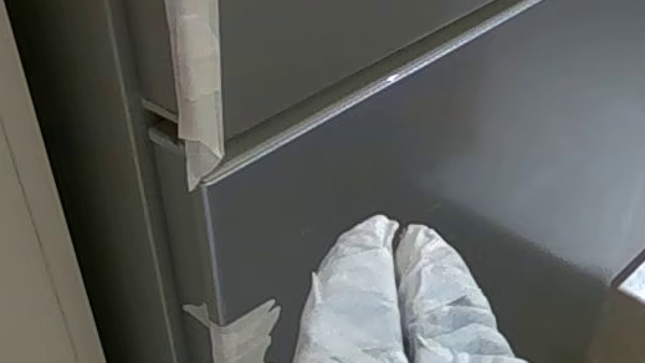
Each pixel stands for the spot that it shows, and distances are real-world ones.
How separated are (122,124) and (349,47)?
0.128m

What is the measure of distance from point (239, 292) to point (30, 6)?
7.29 inches

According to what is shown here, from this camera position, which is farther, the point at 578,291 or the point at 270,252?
the point at 578,291

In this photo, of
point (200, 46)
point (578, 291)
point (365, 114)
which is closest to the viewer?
point (200, 46)

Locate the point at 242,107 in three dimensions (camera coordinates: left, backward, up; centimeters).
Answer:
(4.0, -41.1, 3.5)

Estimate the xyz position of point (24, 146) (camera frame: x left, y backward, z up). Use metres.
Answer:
(0.159, -0.438, 0.018)

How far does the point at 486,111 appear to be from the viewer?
23.31 inches

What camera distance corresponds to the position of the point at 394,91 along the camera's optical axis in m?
0.492

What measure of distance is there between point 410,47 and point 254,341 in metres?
0.202

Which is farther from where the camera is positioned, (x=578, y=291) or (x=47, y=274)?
(x=578, y=291)

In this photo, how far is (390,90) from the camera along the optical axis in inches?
19.24

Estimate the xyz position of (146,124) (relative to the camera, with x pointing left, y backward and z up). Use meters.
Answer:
(0.091, -0.427, 0.028)

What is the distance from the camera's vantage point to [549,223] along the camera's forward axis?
0.788 meters

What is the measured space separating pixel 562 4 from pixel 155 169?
0.335 metres

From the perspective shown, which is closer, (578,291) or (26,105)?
(26,105)

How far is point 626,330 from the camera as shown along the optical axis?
1.283 metres

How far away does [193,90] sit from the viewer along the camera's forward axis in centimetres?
38.4

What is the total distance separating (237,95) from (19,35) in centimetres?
12.9

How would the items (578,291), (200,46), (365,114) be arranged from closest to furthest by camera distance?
(200,46)
(365,114)
(578,291)

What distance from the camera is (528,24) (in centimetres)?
58.5

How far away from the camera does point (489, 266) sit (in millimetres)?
723

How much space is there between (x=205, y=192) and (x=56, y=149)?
126 mm

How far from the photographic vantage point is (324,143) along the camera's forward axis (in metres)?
0.464
